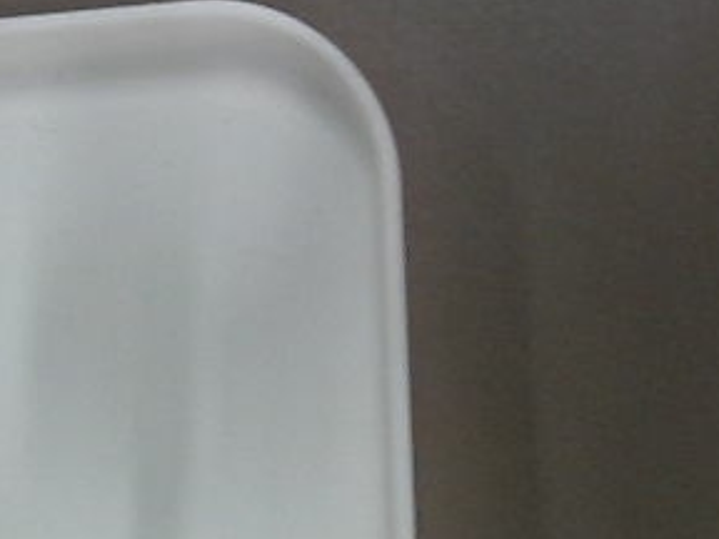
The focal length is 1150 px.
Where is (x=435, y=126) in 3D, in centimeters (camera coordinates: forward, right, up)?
(21.0, 1.4, 2.6)

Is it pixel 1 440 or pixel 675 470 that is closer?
pixel 675 470

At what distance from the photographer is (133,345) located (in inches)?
8.57

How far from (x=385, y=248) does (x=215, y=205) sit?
34 mm

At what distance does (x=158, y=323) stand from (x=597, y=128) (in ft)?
0.288

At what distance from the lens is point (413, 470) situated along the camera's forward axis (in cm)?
20.8

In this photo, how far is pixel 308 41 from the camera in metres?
0.212

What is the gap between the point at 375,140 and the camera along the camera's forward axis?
0.685 ft

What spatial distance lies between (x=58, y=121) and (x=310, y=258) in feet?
0.189

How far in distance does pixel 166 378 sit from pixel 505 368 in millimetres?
63

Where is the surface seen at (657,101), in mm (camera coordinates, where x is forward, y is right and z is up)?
(204, 51, 29)

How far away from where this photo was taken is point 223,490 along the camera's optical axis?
0.700ft

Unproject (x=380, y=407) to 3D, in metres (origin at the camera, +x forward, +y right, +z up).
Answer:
(0.210, 0.004, -0.025)

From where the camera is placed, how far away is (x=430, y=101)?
0.690 feet

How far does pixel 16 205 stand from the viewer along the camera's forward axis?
223mm

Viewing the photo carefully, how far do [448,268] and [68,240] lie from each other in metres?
0.073

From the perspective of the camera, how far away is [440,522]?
207 millimetres

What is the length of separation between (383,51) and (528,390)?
0.067 meters

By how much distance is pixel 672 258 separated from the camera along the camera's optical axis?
0.664 feet

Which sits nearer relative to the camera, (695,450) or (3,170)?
(695,450)
